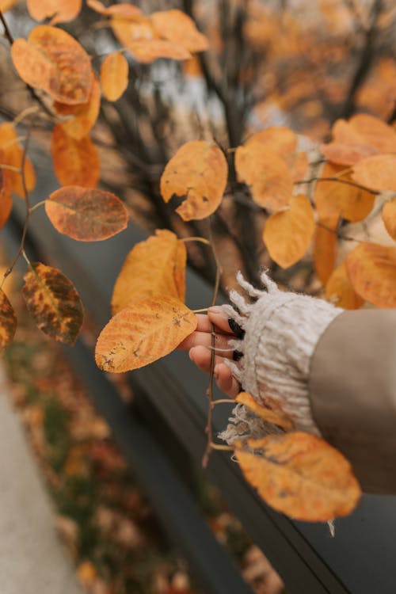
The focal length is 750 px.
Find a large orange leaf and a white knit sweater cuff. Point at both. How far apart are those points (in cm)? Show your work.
Large orange leaf: at (300, 476), depth ≈ 44.9 cm
White knit sweater cuff: at (278, 348), depth ≈ 53.1 cm
Offset in the image plane ≈ 7.2 cm
Depth offset = 53.1 − 44.9 = 8.2 cm
Straight-line distance = √(offset in the image plane² + depth offset²) = √(7.2² + 8.2²) = 10.9 cm
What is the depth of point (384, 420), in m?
0.47
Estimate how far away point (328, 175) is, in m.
0.69
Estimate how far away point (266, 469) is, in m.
0.45
